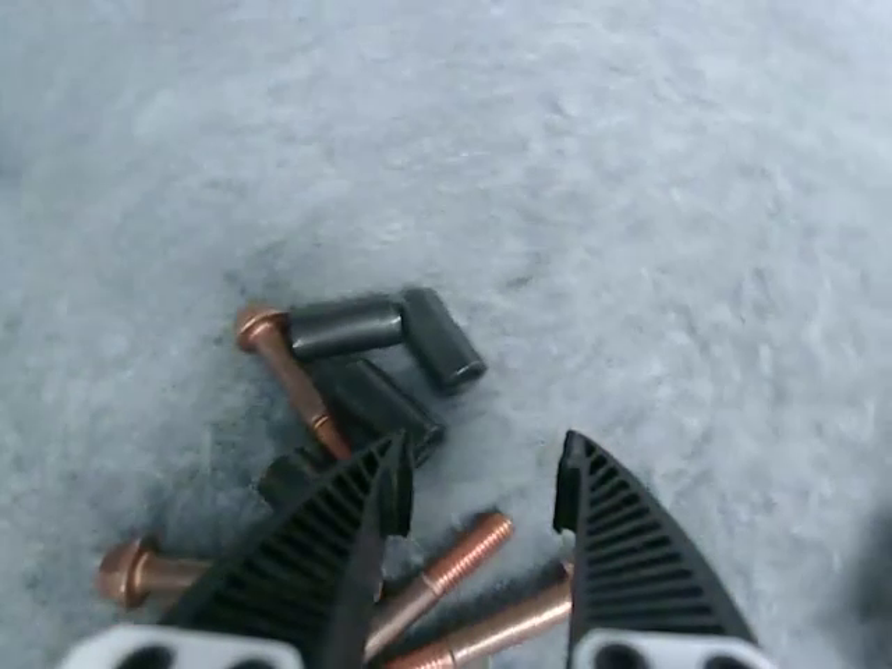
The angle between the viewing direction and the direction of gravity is 29 deg.
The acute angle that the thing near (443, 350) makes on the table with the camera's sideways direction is 59 deg.
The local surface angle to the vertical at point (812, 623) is 90 deg.
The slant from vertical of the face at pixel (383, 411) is 79 deg.
